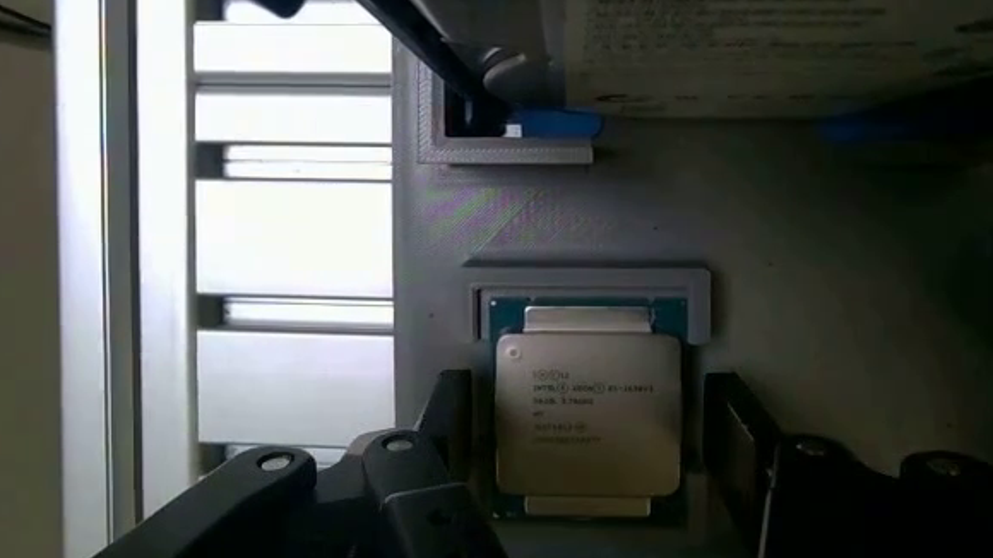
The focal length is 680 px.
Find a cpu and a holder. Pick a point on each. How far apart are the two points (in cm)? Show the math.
Cpu: pixel (589, 415), depth: about 14.9 cm
Holder: pixel (588, 279), depth: about 15.3 cm
Gap in the image plane: about 2.9 cm
Depth gap = 15.3 - 14.9 = 0.4 cm
Total distance = sqrt(gap in the image plane^2 + depth gap^2) = sqrt(2.9^2 + 0.4^2) = 2.9 cm
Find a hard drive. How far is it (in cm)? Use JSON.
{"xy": [810, 17], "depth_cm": 6.2}
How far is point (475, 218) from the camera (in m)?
0.163
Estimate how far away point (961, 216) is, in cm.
15.7
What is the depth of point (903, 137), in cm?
14.7
